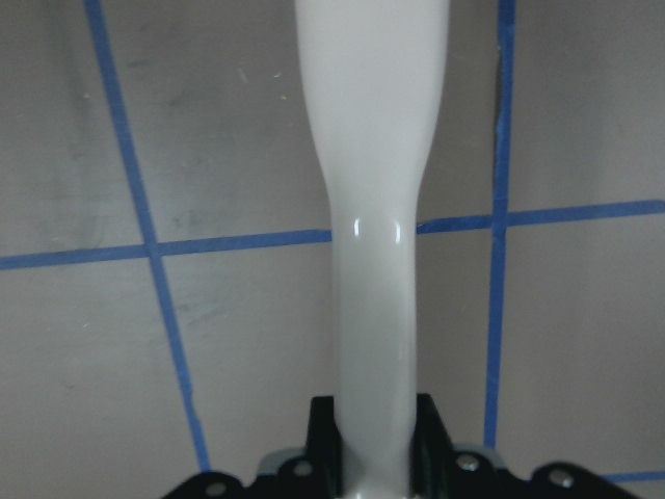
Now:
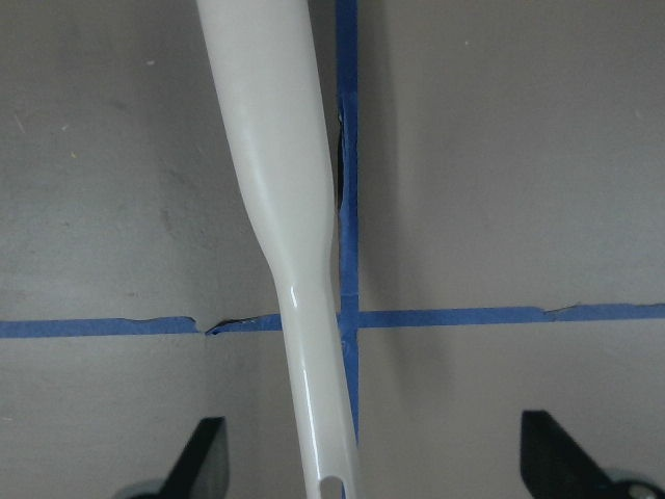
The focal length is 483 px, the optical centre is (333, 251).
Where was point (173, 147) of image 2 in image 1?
hidden
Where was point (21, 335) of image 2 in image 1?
[240, 246]
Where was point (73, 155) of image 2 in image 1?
[283, 98]
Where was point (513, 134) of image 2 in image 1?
[646, 50]
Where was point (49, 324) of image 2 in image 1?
[261, 236]
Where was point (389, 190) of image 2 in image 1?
[537, 107]
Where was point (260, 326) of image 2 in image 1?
[424, 230]
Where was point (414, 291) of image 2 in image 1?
[555, 192]
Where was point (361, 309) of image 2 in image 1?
[509, 210]
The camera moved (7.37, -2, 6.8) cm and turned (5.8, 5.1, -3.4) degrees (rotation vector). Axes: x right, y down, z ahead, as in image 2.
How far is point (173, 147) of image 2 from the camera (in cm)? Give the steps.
In image 1: hidden, so can't triangulate
Depth by eye ≈ 23.5 cm
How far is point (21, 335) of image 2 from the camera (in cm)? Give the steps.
In image 1: (240, 246)
Lens distortion: small
Corrected for the turn = (240, 246) rotated by (-5.8, -5.1, 3.4) degrees = (193, 288)
Shift in x = 193 - 21 = 172 px
Pixels from centre = 193 - 333 = -140 px
Depth = (focal length × move right - pixels from centre × move ahead) / shift = (483 × 7.37 - (-140) × 6.8) / 172 = (3559.71 - (-952)) / 172 = 4511.71 / 172 = 26.2 cm
